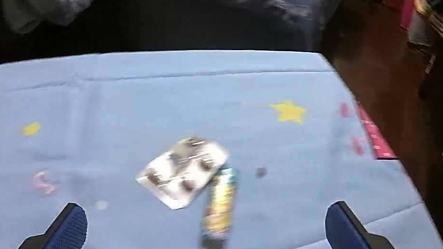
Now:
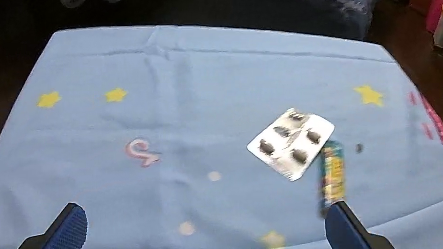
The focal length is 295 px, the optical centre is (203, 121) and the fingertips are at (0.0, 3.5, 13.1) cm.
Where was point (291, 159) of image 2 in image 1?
[179, 188]
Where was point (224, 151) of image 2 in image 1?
[115, 181]
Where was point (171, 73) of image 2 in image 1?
[82, 105]
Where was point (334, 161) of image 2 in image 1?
[223, 189]
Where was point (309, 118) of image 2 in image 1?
[205, 145]
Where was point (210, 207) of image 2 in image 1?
[94, 234]
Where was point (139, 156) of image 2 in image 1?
[41, 187]
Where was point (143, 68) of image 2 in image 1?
[60, 101]
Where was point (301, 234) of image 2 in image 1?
out of view
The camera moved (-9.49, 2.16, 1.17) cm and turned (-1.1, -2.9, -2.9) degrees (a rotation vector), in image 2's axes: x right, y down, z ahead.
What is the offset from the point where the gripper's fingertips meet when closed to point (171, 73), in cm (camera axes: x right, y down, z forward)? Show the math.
Same point in image 1: (82, 105)
Lens distortion: too large to triangulate
Estimated depth ≈ 34.1 cm
Right of the camera = (x - centre x) · depth / focal length = (171 - 203) · 34.1 / 295 = -3.7 cm
Down from the camera = (y - centre y) · depth / focal length = (73 - 121) · 34.1 / 295 = -5.5 cm
Offset = (right, down, depth) - fingertips = (-3.7, -5.5, 34.1) - (0.0, 3.5, 13.1) = (-3.7, -9.0, 21.0) cm
Between the fingers? no
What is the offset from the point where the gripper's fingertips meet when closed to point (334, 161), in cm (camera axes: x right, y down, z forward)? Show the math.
Same point in image 1: (223, 189)
Lens distortion: too large to triangulate
Estimated depth ≈ 25.7 cm
Right of the camera ≈ 12.4 cm
Down from the camera ≈ 3.8 cm
Offset = (right, down, depth) - fingertips = (12.4, 3.8, 25.7) - (0.0, 3.5, 13.1) = (12.4, 0.3, 12.6) cm
Between the fingers? no
